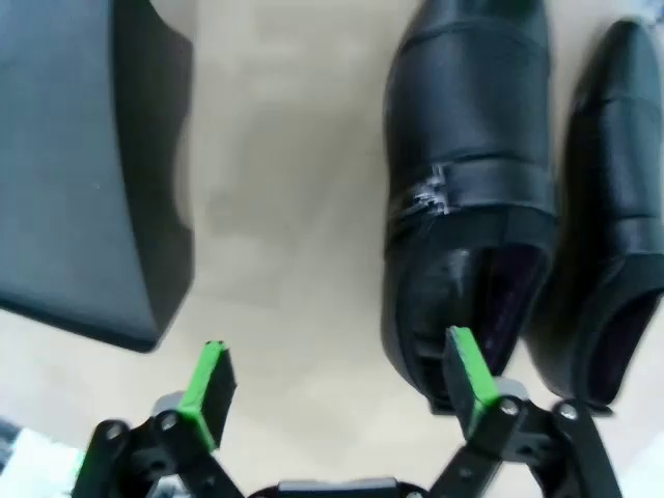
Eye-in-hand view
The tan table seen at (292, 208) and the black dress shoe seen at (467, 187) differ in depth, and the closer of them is the black dress shoe.
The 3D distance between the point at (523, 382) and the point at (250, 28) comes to 35.5 centimeters.
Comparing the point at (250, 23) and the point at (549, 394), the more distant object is the point at (549, 394).
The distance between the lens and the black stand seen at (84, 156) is 13.8 centimeters.
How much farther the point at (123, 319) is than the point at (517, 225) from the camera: 5.9 centimeters.
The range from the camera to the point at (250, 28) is 19.2 centimeters.
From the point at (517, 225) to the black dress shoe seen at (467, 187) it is 2.7 centimeters.
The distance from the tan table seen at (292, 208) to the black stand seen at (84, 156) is 13.3 centimeters.
